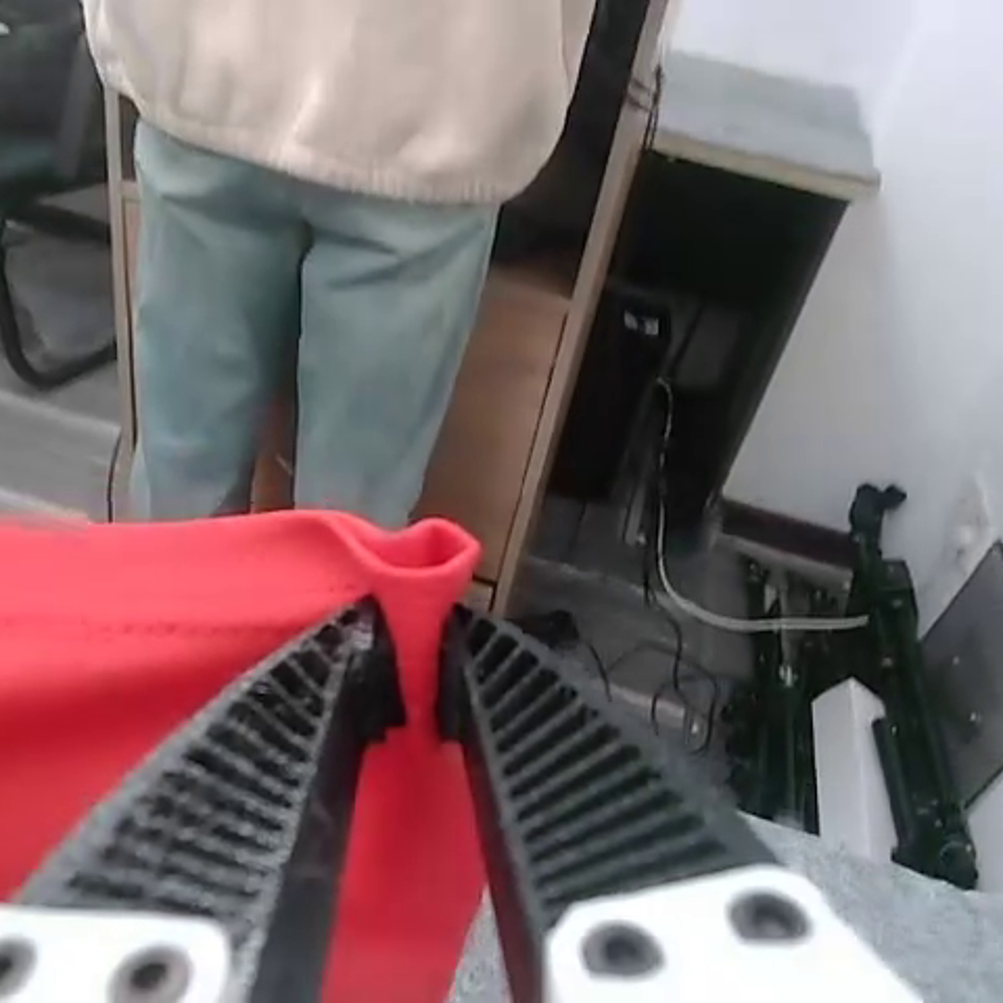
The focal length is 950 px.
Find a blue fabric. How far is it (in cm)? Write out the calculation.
Location: (268, 270)
Endpoints: (136, 318), (450, 395)
Apparent span = sqrt((450 - 136)^2 + (395 - 318)^2) = 323 px
True span: about 30.2 cm
Distance = focal length * true span / apparent span = 950 * 30.2 / 323 = 88.8 cm
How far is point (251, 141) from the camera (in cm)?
74.7
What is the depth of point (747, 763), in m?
1.24
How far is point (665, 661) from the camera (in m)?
1.45
